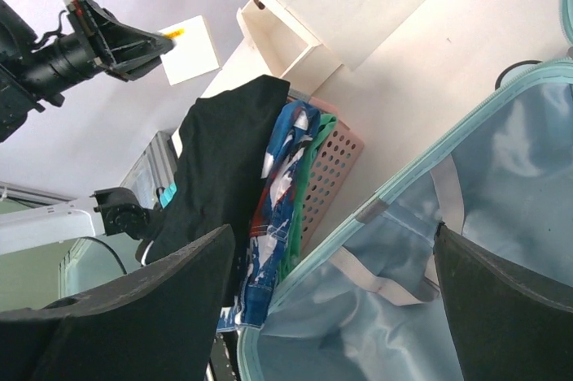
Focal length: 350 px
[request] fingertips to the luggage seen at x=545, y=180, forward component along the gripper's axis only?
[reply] approx. 14.4 centimetres
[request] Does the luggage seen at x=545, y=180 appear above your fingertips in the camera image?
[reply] yes
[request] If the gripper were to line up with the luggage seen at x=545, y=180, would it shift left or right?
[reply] right
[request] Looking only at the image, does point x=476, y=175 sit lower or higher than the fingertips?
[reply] higher
